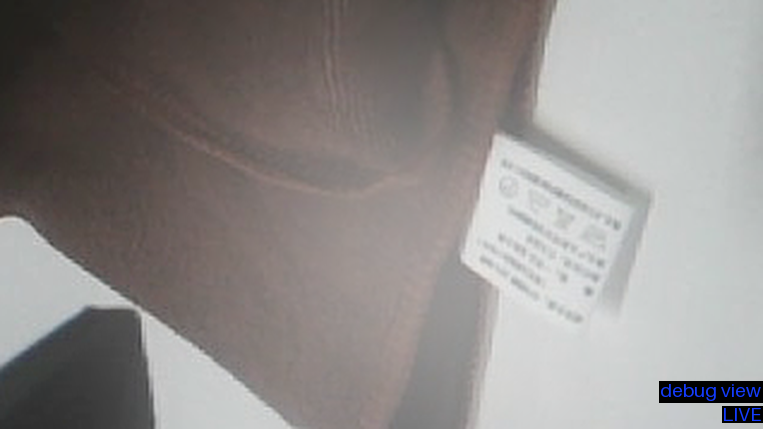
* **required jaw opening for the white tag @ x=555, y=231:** 28mm.
